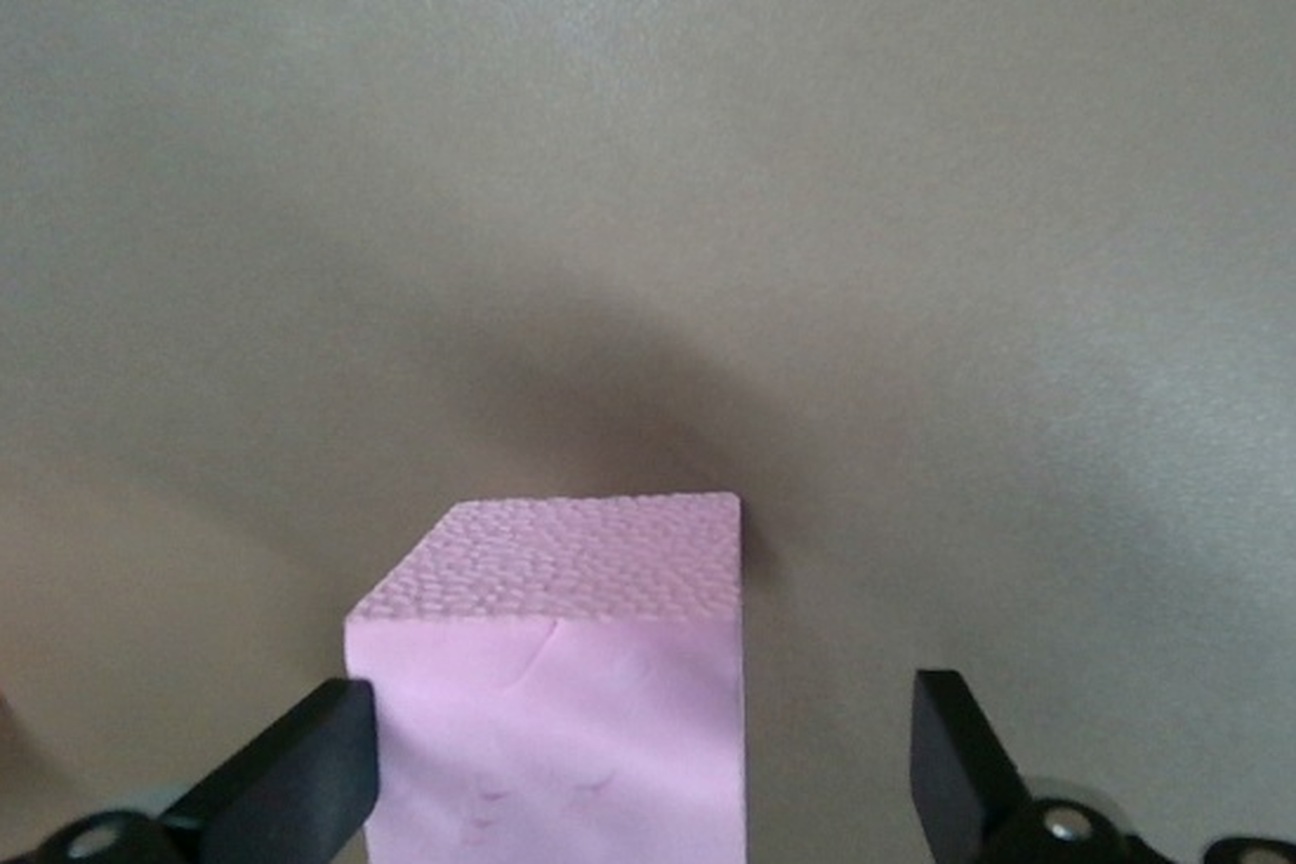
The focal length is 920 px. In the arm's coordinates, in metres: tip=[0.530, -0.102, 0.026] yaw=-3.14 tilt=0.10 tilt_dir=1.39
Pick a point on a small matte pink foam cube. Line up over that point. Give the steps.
Small matte pink foam cube: at (550, 648)
Spot straight below the gripper: (645, 715)
Offset right in the image ≈ -0.011 m
Offset up in the image ≈ 0.026 m
Image right, in the arm's axes = (cos(yaw), sin(yaw)) = (cos(-3.14), sin(-3.14)) = (-1.000, -0.002)
Image up, in the arm's axes = (-sin(yaw), cos(yaw)) = (0.002, -1.000)
Move = offset right × image right + offset up × image up = -0.011 × (-1.000, -0.002) + 0.026 × (0.002, -1.000) = (0.011, -0.026) m
Target = tip + move = (0.530, -0.102) + (0.011, -0.026) = (0.541, -0.128) m
Distance to move = √(0.011² + (-0.026)²) = 0.028 m
Lined up before moving (within 0.02 m)? 0.028 ≥ 0.02, so no
